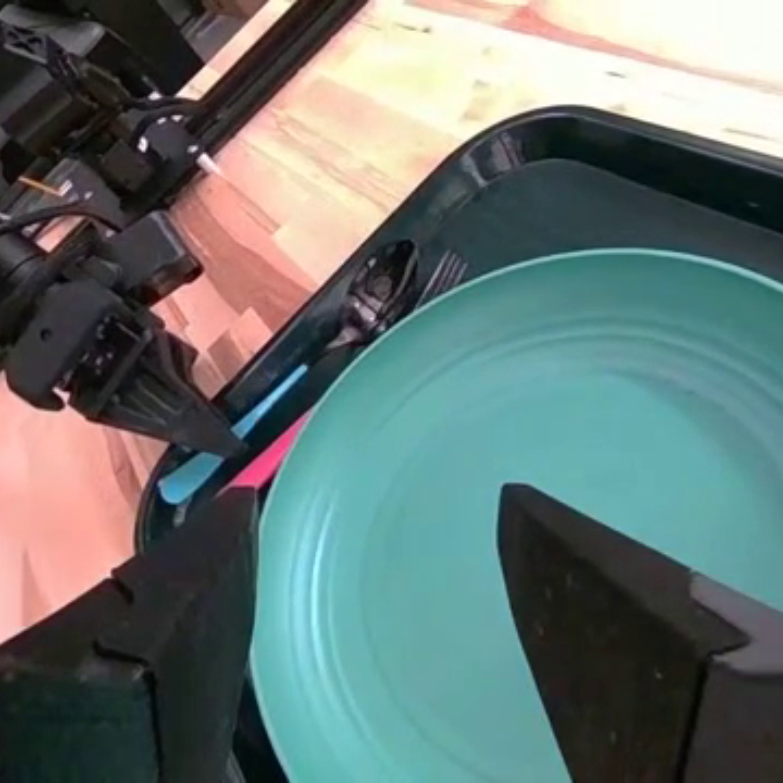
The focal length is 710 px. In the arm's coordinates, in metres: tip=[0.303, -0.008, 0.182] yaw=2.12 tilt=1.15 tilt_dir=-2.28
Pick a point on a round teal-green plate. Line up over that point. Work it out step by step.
Round teal-green plate: pixel (627, 379)
Spot straight below the gripper: (677, 748)
Gap right in the image ≈ 0.025 m (measured parallel to the ground, though from here the point appears left of the landing spot)
Gap up in the image ≈ 0.140 m
Image right, in the arm's axes = (cos(yaw), sin(yaw)) = (cos(2.12), sin(2.12)) = (-0.522, 0.853)
Image up, in the arm's axes = (-sin(yaw), cos(yaw)) = (-0.853, -0.522)
Move = gap right * image right + gap up * image up = 0.025 * (-0.522, 0.853) + 0.140 * (-0.853, -0.522) = (-0.132, -0.052) m
New position = tip + move = (0.303, -0.008) + (-0.132, -0.052) = (0.171, -0.060) m
Distance to move = sqrt((-0.132)^2 + (-0.052)^2) = 0.142 m
Lined up before the move (within 0.02 m)? 0.142 >= 0.02, so no
